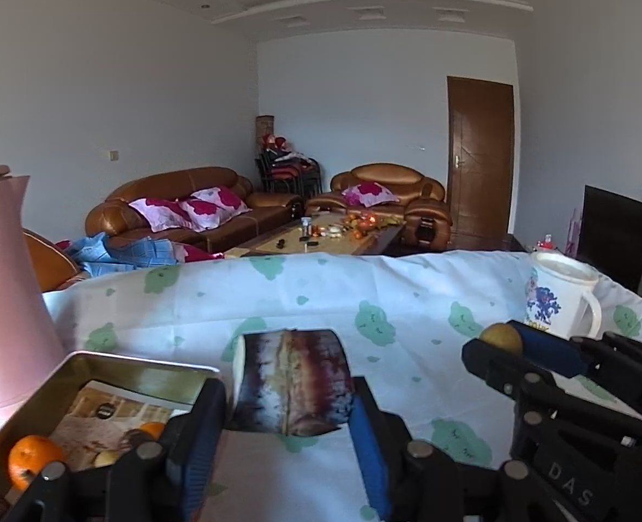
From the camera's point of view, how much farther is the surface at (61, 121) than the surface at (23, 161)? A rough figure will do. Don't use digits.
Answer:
twenty-five centimetres
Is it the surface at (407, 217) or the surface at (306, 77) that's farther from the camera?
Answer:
the surface at (306, 77)
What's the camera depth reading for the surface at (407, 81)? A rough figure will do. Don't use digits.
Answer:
three hundred seventy-six centimetres
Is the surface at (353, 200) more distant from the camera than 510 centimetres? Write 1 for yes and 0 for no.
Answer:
0
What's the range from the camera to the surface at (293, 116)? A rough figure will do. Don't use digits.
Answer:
four hundred thirty centimetres
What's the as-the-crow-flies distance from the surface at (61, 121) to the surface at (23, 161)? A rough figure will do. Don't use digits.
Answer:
forty-six centimetres
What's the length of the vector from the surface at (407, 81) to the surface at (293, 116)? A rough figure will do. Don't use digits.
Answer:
one hundred sixty-one centimetres
